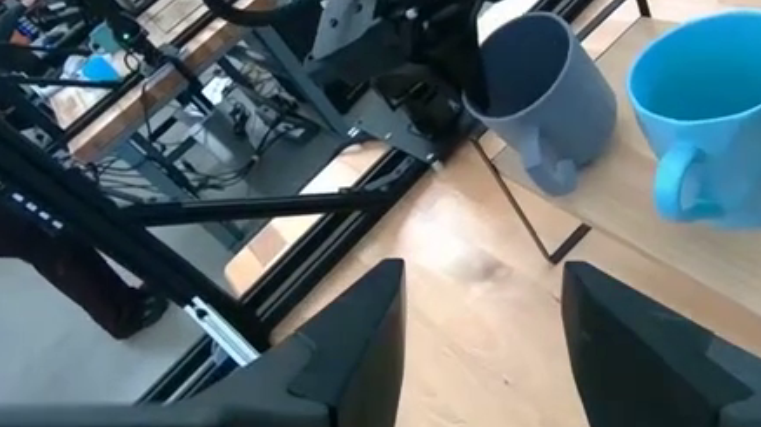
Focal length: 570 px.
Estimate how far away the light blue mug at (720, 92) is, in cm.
31.9
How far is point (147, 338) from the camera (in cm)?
222.5
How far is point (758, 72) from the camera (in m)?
0.311
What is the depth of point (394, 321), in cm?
8.7
